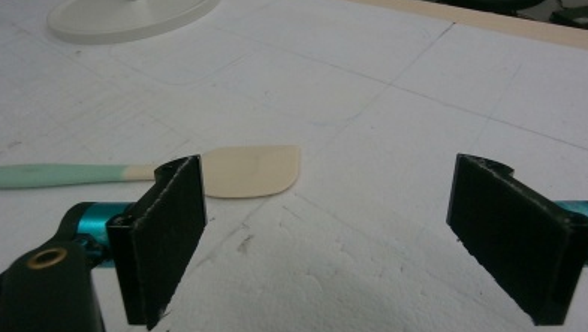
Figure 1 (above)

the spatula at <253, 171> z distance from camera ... 19 cm.
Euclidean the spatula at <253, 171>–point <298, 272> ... 7 cm.
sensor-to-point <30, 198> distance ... 19 cm.
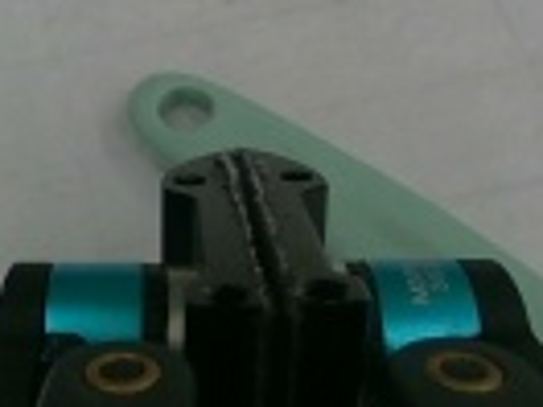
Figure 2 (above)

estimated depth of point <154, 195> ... 13 cm.
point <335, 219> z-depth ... 12 cm.
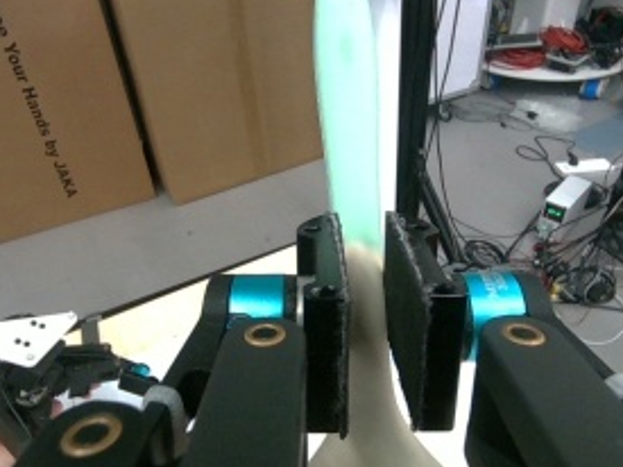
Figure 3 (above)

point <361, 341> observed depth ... 11 cm.
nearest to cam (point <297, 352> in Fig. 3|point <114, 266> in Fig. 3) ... Point <297, 352> in Fig. 3.
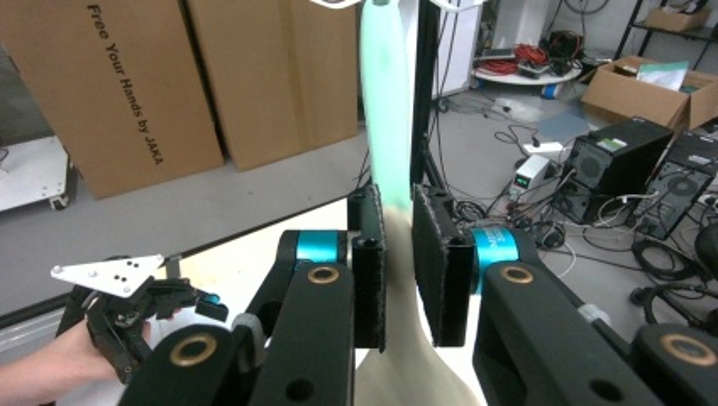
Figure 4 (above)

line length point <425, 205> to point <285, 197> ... 170 cm.
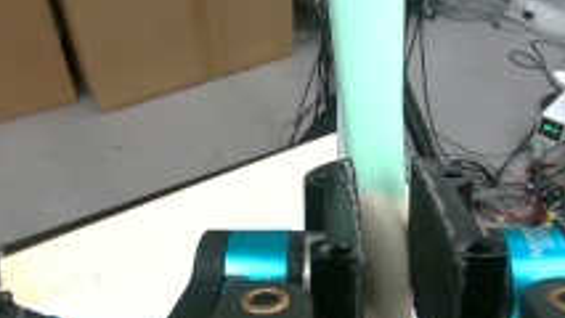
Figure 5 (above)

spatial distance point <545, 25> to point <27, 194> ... 197 cm.
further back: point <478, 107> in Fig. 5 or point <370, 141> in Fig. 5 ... Point <478, 107> in Fig. 5.
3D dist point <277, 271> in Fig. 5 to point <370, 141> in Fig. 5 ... 5 cm.
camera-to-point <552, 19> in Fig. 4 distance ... 277 cm.
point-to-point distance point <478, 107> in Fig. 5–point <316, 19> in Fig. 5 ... 78 cm.
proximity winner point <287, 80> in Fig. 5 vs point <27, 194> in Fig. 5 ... Point <27, 194> in Fig. 5.
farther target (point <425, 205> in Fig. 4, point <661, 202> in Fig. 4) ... Point <661, 202> in Fig. 4.
